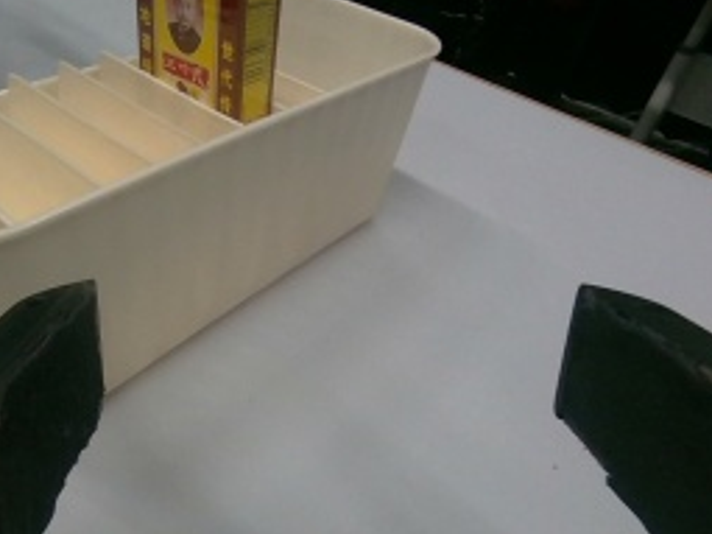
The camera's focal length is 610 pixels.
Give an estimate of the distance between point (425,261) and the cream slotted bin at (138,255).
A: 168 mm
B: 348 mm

A

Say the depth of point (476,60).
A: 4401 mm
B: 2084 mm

B

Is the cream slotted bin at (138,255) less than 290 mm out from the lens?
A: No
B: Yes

B

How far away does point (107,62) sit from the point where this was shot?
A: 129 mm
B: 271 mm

B

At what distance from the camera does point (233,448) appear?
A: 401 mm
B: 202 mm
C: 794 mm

B

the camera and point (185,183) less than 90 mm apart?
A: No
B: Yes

A

